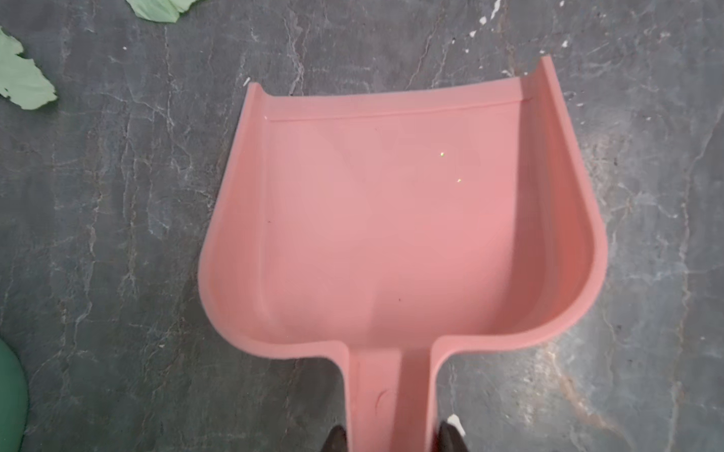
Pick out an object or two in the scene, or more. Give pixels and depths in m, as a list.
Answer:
- pink dustpan [401, 212]: 0.142 m

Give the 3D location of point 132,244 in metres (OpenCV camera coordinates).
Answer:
(-0.119, 0.010, 0.191)

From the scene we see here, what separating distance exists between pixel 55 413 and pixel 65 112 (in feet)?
0.49

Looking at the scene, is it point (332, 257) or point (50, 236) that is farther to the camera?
point (50, 236)

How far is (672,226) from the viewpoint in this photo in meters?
0.16

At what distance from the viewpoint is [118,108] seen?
0.669ft

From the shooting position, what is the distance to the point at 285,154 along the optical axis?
0.536 ft

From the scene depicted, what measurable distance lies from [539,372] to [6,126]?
0.31m

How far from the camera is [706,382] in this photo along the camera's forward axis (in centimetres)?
14.4

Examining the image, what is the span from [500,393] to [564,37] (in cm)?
17.8

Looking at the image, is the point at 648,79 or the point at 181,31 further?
the point at 181,31

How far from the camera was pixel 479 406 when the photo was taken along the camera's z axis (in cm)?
15.7

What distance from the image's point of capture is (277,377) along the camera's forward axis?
0.17m

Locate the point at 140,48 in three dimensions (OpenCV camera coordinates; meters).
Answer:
(-0.121, -0.091, 0.208)

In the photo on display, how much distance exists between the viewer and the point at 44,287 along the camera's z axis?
0.636ft

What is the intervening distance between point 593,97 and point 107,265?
269 millimetres

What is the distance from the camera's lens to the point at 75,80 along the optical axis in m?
0.21

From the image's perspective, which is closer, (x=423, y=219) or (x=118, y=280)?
(x=423, y=219)
